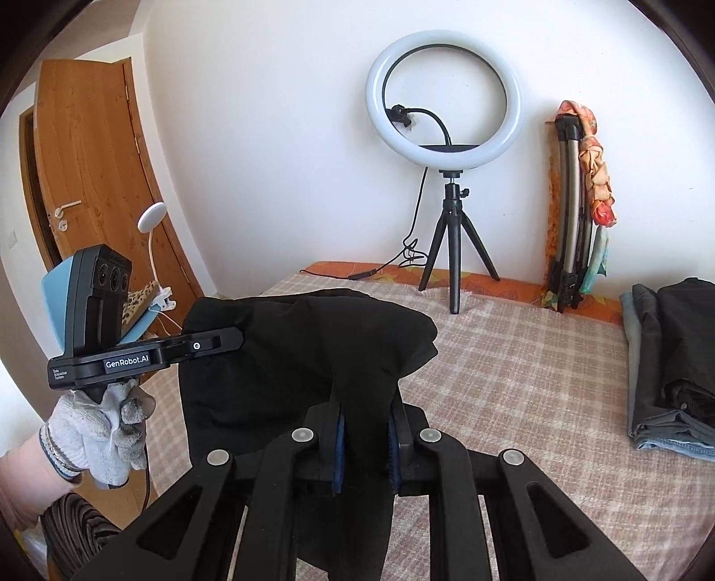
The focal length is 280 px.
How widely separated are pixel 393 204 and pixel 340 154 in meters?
0.174

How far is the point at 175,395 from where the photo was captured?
37.9cm

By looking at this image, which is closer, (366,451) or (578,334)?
(366,451)

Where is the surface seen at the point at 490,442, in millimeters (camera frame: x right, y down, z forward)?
(125, 126, 221)

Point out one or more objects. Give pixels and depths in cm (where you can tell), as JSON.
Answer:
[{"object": "pants", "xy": [289, 338]}, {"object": "wooden door", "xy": [90, 155]}, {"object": "small tripod", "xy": [453, 217], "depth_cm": 39.4}]

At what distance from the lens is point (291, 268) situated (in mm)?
930

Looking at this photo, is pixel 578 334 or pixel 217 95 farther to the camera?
pixel 217 95

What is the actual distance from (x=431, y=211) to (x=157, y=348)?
499mm

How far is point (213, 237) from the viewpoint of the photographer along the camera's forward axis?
1.228m

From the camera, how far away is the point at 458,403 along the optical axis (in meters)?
0.272

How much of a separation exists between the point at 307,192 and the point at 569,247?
2.049ft

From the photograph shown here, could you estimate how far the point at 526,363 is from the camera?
28.9 cm

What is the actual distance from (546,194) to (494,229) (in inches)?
4.75

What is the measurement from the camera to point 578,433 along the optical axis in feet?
0.620

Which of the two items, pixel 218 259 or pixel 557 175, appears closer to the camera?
pixel 557 175

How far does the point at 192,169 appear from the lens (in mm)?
1006

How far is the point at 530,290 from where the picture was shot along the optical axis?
0.421m

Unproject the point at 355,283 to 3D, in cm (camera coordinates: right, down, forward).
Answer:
(-1.0, -5.8, 58.9)
